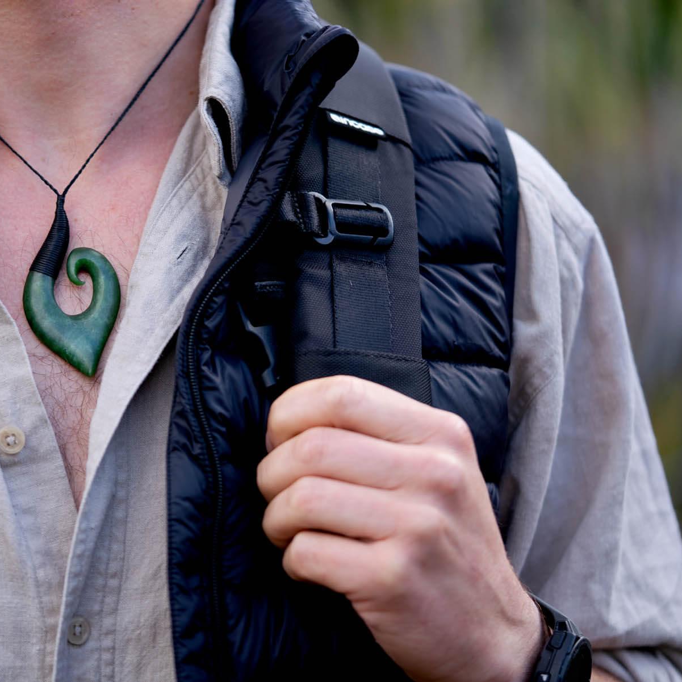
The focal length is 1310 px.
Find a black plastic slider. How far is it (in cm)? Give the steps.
Pixel: (338, 220)
Endpoints: (280, 206), (392, 231)
Apparent span = sqrt((392 - 280)^2 + (231 - 206)^2) = 115 px
Real span ≈ 4.6 cm
Distance from the camera = focal length * real span / apparent span = 1310 * 4.6 / 115 = 52.4 cm
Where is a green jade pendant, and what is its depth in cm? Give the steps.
Pixel: (47, 311)
Endpoints: (57, 196), (86, 374)
Apparent span = sqrt((86 - 57)^2 + (374 - 196)^2) = 180 px
Real span ≈ 7.7 cm
Distance from the camera = focal length * real span / apparent span = 1310 * 7.7 / 180 = 56.0 cm
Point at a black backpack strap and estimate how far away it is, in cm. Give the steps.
Pixel: (360, 241)
Endpoints: (360, 375), (363, 44)
Apparent span = sqrt((363 - 360)^2 + (375 - 44)^2) = 331 px
Real span ≈ 13.3 cm
Distance from the camera = focal length * real span / apparent span = 1310 * 13.3 / 331 = 52.6 cm
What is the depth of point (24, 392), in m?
0.533
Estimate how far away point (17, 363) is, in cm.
53.7
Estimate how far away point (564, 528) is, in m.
0.599
